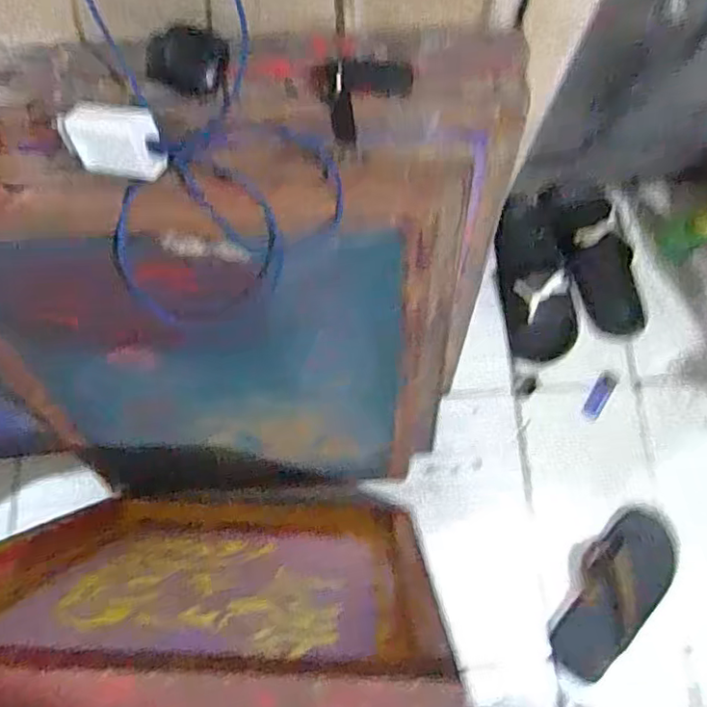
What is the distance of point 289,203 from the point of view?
0.497 m

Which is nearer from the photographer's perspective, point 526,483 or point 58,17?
point 58,17

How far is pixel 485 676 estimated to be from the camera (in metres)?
0.897

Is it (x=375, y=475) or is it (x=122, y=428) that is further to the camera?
(x=375, y=475)

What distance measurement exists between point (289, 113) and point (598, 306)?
691mm

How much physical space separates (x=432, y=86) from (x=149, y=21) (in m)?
0.231

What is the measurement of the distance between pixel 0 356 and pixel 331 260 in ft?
1.386

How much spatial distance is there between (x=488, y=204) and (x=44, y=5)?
427 millimetres

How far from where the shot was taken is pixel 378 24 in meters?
0.491

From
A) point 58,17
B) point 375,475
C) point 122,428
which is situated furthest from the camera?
point 375,475

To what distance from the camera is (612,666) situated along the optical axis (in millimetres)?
890

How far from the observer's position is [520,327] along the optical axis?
0.964 metres

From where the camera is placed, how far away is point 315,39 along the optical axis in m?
0.469

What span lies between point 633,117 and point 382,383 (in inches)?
22.15

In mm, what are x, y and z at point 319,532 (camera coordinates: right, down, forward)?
(-50, 261, 878)

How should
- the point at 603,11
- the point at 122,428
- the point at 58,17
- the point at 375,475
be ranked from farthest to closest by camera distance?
the point at 375,475 > the point at 122,428 > the point at 603,11 > the point at 58,17

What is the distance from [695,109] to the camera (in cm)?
82.7

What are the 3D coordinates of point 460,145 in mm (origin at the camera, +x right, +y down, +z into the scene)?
(91, -175, 487)

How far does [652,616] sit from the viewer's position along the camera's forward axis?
89.7 centimetres

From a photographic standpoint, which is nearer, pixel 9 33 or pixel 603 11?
pixel 9 33

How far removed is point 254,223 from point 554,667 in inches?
30.86

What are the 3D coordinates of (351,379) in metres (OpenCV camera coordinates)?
(-0.003, 0.031, 0.704)

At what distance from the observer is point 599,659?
865 millimetres
